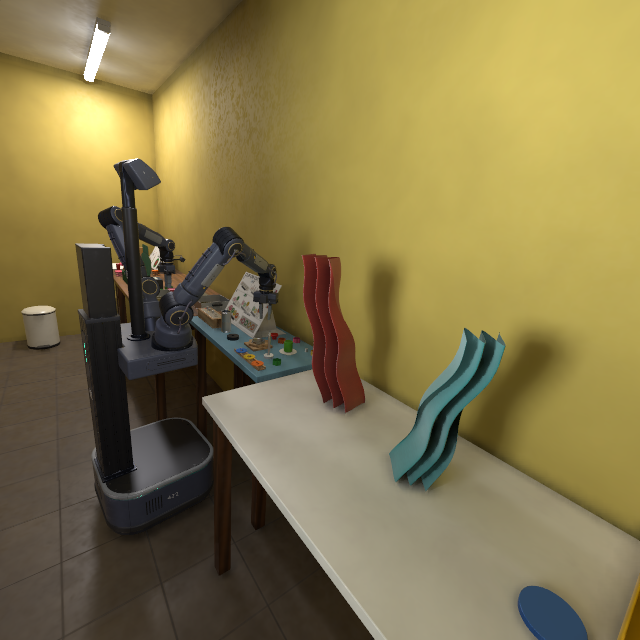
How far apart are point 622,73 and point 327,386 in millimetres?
1051

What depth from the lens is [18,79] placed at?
279.0cm

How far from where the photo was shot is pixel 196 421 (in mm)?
2256

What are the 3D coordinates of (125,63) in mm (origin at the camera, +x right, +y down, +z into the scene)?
(-1603, -2114, 2694)

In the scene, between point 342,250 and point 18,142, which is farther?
point 18,142

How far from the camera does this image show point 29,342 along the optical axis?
3.092 metres

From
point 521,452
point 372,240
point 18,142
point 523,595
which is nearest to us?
point 523,595

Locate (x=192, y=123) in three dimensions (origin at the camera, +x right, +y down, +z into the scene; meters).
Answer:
(-1.000, -1.541, 2.564)

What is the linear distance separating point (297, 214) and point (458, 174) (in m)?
0.829

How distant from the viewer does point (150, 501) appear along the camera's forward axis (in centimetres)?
139.3

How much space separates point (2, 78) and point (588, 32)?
4.070 metres

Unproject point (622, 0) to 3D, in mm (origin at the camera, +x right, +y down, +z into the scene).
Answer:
(599, -633, 647)

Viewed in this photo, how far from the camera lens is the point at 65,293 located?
339.3cm

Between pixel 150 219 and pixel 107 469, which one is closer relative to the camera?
pixel 107 469

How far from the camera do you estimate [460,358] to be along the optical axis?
26.45 inches

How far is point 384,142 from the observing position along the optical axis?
1.138m

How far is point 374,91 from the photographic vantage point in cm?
114.7

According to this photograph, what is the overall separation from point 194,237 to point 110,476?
1.993 m

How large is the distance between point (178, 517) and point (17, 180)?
332.7 cm

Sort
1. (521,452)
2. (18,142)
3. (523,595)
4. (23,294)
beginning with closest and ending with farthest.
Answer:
(523,595)
(521,452)
(18,142)
(23,294)

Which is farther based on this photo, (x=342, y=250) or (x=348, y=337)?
(x=342, y=250)

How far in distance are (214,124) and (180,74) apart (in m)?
0.876

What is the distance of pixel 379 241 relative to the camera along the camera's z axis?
1.204 metres
